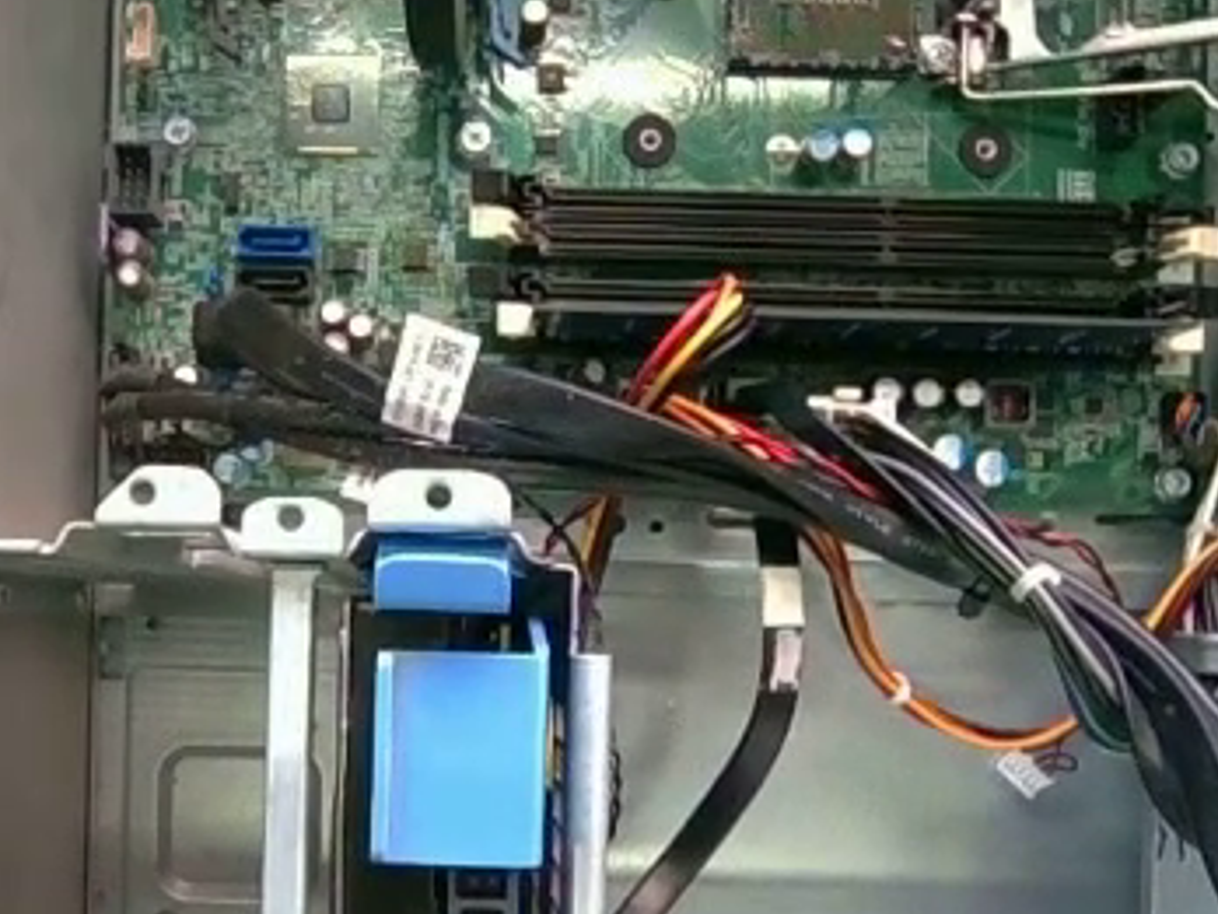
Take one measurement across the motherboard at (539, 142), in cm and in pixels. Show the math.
Physical size: about 24.3 cm
Endpoints: (113, 139), (1205, 147)
Size in pixels = sqrt((1205 - 113)^2 + (147 - 139)^2) = 1092 px
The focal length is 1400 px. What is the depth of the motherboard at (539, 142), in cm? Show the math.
Distance = focal length * physical size / size in pixels = 1400 * 24.3 / 1092 = 31.2 cm
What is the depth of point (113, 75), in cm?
31.0
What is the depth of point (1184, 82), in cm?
29.1
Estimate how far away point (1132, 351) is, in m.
0.303
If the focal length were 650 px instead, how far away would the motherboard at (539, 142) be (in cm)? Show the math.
Distance = focal length * physical size / size in pixels = 650 * 24.3 / 1092 = 14.5 cm
